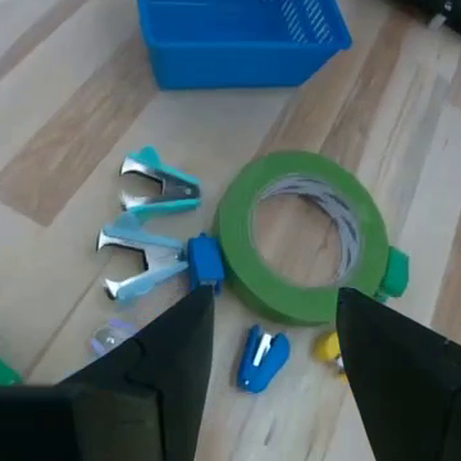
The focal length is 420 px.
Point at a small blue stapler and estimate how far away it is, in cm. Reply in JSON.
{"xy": [266, 351], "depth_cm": 25.2}
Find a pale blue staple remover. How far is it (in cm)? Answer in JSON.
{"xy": [178, 199], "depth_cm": 27.5}
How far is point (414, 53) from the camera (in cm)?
41.2
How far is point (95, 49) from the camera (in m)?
0.314
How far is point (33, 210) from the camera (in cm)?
25.9
